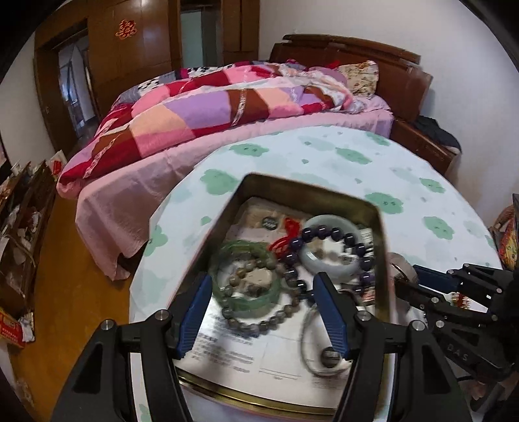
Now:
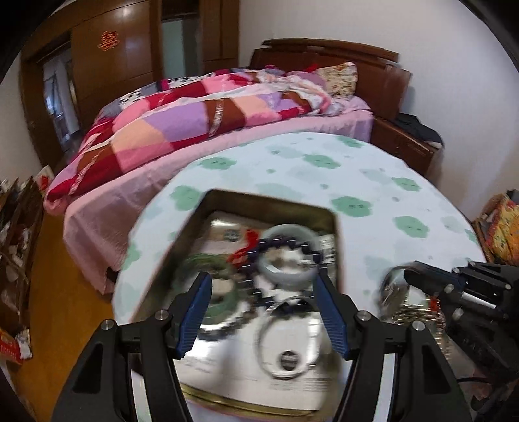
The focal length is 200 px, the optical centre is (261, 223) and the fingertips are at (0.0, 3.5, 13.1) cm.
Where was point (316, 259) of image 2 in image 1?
[359, 252]
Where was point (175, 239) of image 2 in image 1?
[213, 223]
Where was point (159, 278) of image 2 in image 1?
[197, 264]
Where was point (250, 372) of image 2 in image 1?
[291, 369]
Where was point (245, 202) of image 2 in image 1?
[285, 189]
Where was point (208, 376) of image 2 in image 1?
[244, 374]
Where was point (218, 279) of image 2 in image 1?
[261, 269]
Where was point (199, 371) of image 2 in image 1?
[235, 369]
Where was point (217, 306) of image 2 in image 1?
[258, 299]
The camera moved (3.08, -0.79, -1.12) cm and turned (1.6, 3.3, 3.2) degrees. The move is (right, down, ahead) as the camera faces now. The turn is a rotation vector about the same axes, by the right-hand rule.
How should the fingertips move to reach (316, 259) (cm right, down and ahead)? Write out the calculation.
Same point in image 1: (359, 252)
Lens distortion: too large to triangulate
Depth by eye ≈ 18.2 cm
Right of the camera ≈ 5.2 cm
Down from the camera ≈ 3.4 cm
From the fingertips = (right, down, depth) - fingertips = (5.2, 3.4, 18.2) - (0.0, 3.5, 13.1) = (5.2, -0.1, 5.1) cm
Would closing now pinch that exact spot? no
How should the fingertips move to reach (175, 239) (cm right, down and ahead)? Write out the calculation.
Same point in image 1: (213, 223)
Lens distortion: too large to triangulate
Depth by eye ≈ 16.4 cm
Right of the camera ≈ -7.6 cm
Down from the camera ≈ 1.4 cm
From the fingertips = (right, down, depth) - fingertips = (-7.6, 1.4, 16.4) - (0.0, 3.5, 13.1) = (-7.6, -2.1, 3.3) cm
Would closing now pinch that exact spot? no
